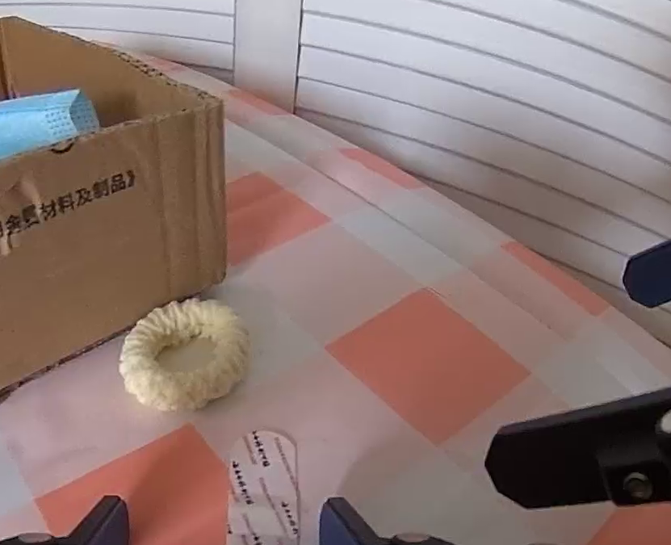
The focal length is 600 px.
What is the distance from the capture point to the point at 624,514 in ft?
0.563

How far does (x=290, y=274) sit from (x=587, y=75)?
9.36 inches

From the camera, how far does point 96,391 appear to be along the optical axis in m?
0.185

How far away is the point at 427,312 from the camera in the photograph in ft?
0.777

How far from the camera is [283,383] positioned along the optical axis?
0.200 meters

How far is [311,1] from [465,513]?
0.342 metres

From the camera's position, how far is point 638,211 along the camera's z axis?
1.202ft

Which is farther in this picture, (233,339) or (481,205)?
(481,205)

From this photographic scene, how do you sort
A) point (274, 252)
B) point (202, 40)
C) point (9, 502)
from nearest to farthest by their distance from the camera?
point (9, 502), point (274, 252), point (202, 40)

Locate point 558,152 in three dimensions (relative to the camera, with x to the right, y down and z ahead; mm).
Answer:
(148, -82, 373)

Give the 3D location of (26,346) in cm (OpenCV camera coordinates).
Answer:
(-9.7, 2.2, 17.1)

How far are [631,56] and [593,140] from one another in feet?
0.209

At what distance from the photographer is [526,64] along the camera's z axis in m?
0.353

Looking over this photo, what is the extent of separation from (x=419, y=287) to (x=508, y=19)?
8.01 inches

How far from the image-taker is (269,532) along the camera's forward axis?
15.5 centimetres

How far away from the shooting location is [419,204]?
0.302 meters

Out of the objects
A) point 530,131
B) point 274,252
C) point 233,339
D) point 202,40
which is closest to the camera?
point 233,339

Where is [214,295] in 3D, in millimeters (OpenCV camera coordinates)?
(-47, 8, 230)

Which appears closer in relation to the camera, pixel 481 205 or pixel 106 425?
pixel 106 425

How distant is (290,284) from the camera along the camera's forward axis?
24.0cm

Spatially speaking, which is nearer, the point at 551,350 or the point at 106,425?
the point at 106,425

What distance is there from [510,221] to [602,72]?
12.8 cm

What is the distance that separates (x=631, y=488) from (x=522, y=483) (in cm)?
2.9
